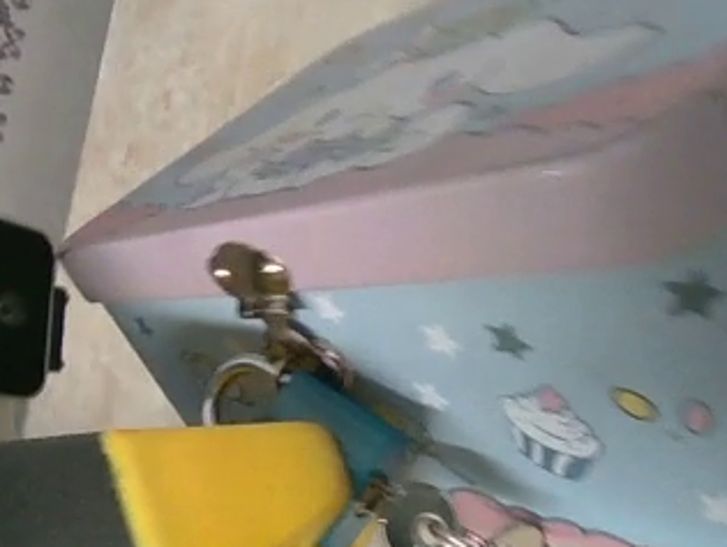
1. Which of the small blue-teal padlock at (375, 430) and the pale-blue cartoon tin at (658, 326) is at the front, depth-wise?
The pale-blue cartoon tin.
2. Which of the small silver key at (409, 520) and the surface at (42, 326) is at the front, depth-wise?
The small silver key at (409, 520).
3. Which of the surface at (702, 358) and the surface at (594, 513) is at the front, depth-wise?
The surface at (702, 358).
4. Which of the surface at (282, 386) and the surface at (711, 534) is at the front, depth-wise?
The surface at (711, 534).
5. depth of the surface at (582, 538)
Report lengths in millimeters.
149 millimetres.
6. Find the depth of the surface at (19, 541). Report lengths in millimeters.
152 millimetres.
